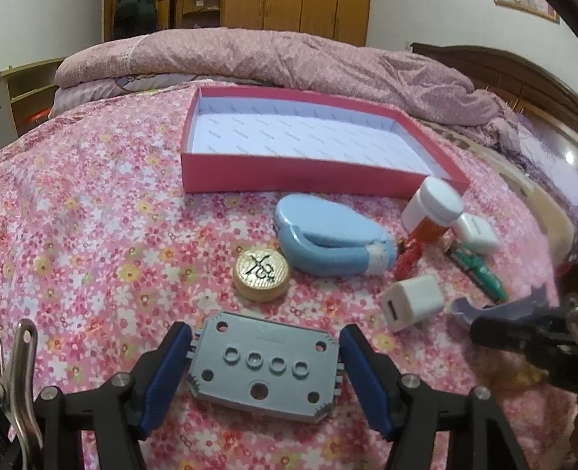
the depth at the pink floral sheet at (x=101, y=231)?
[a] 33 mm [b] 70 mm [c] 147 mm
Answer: c
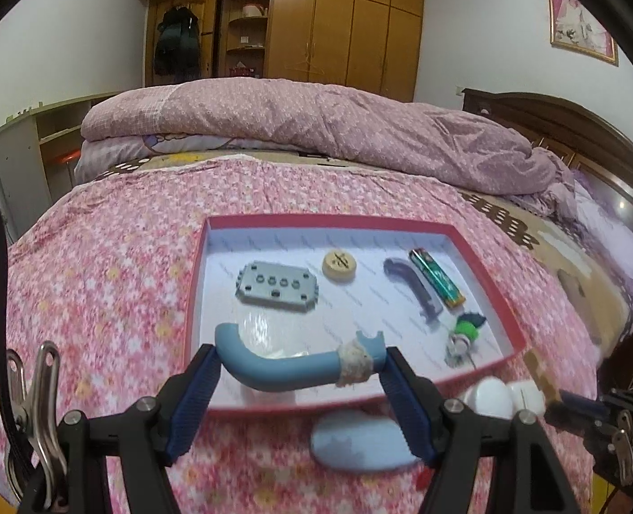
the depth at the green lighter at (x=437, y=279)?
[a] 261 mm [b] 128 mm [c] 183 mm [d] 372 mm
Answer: a
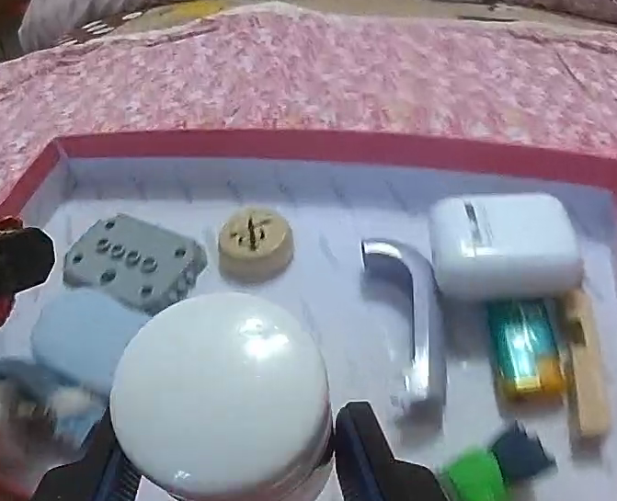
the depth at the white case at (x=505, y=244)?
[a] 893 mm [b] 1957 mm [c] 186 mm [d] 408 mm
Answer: c
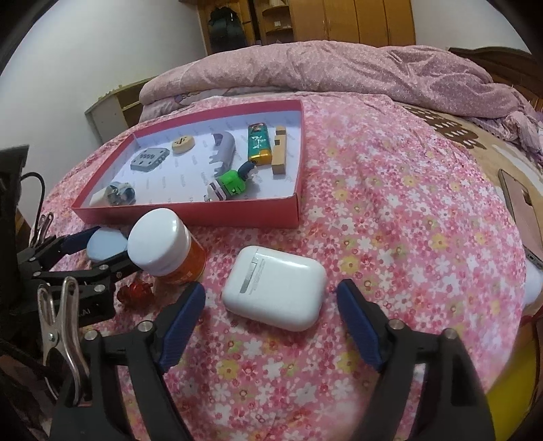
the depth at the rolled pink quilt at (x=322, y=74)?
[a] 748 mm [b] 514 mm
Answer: b
